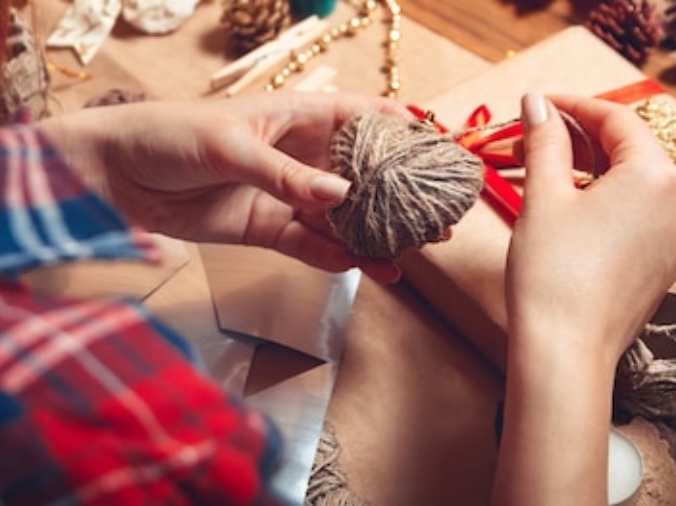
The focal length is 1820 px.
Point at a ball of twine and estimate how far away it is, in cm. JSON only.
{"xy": [399, 183], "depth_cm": 81.2}
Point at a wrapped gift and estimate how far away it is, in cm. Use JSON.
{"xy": [488, 220], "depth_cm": 89.3}
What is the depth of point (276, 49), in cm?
102.4
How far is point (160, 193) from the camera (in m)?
0.89
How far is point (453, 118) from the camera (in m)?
0.94
